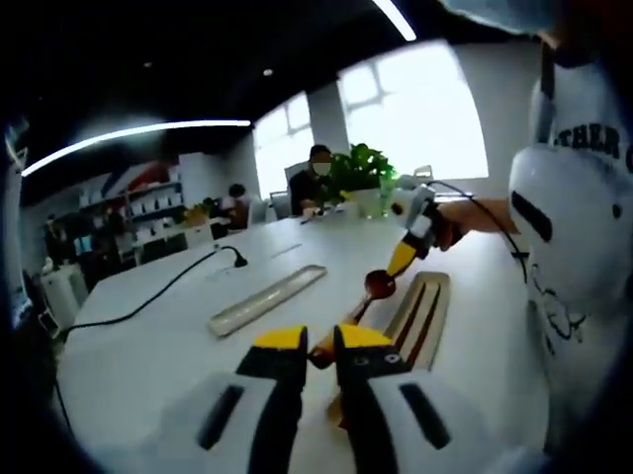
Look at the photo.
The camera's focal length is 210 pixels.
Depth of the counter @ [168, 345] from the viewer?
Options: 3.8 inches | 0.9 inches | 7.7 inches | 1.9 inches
7.7 inches
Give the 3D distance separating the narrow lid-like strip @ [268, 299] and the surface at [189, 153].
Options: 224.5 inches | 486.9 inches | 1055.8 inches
224.5 inches
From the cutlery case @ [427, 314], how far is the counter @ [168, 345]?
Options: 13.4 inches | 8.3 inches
13.4 inches
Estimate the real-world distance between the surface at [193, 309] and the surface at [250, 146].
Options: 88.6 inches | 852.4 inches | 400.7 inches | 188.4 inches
188.4 inches
